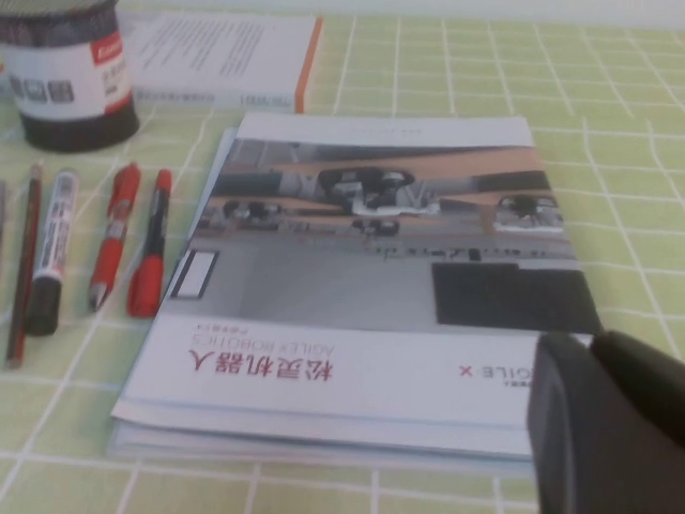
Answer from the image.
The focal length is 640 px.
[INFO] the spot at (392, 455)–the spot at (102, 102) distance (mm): 327
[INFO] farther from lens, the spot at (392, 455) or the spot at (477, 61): spot at (477, 61)
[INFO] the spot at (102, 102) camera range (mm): 456
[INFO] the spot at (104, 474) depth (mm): 262
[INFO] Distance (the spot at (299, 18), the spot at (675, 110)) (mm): 364
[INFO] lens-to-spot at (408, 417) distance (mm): 273
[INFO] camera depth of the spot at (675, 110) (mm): 535
